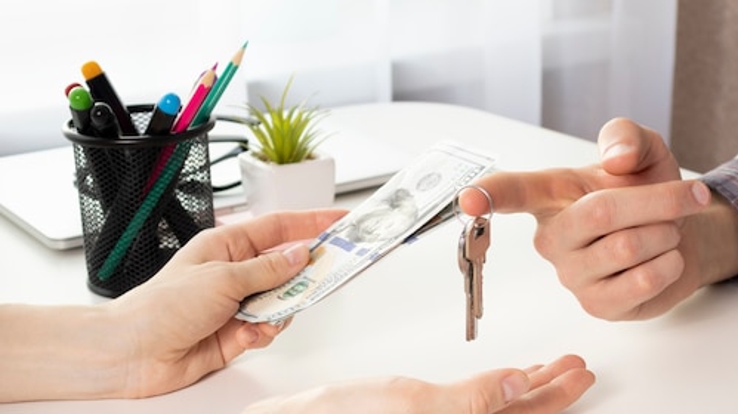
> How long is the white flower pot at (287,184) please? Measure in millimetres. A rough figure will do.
around 53 mm
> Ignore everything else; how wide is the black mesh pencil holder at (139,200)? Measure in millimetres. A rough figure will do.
around 78 mm
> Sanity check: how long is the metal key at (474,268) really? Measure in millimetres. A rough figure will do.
around 57 mm
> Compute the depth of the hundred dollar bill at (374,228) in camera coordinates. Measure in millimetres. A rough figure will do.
around 923 mm
